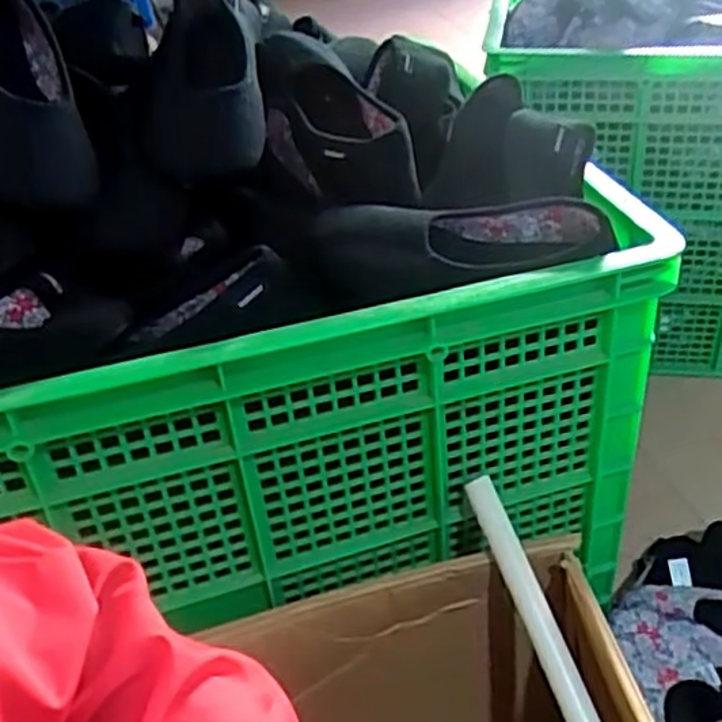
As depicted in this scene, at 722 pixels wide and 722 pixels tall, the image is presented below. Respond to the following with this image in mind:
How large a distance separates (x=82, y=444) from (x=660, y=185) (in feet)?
2.833

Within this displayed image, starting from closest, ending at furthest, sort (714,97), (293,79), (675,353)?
(293,79)
(714,97)
(675,353)

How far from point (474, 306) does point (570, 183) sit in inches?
8.48

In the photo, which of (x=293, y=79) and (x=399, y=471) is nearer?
(x=399, y=471)

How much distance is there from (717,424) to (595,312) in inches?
24.35

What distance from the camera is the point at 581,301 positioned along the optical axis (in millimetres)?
646

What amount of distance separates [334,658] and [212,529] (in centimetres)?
15.9

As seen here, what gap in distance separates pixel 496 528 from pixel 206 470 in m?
0.246

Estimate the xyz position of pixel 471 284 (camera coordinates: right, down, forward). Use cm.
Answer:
(8.3, -5.8, 62.2)

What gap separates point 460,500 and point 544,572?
9.3 centimetres

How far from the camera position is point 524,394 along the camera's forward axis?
0.694m

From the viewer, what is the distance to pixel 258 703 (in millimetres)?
356

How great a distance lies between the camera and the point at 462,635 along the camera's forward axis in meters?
0.761

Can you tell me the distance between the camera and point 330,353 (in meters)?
0.603

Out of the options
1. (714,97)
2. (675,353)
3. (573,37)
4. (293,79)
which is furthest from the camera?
(675,353)

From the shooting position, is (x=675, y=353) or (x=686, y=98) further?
(x=675, y=353)

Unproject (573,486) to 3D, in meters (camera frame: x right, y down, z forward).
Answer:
(0.198, 0.116, 0.781)

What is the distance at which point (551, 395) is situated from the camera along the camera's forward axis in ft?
2.316

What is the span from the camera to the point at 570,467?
76.5 cm

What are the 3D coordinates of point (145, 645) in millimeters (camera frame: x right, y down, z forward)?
(-84, 112, 341)

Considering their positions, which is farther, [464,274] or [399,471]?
[399,471]

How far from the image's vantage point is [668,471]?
3.631ft

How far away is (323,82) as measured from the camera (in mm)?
789
